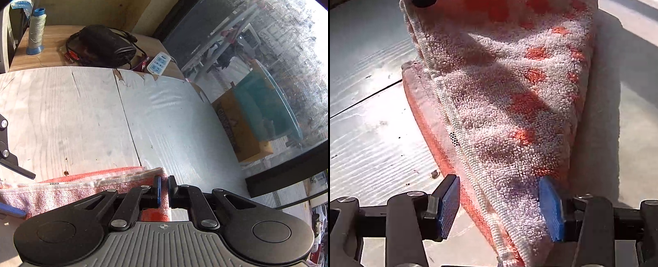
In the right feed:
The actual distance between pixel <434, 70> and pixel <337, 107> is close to 5.9 in.
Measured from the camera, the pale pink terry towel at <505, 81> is 8.2 in away.
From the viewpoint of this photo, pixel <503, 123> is 7.3 in away.
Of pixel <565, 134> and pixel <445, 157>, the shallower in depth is pixel <565, 134>.
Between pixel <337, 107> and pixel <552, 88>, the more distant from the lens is pixel <337, 107>.
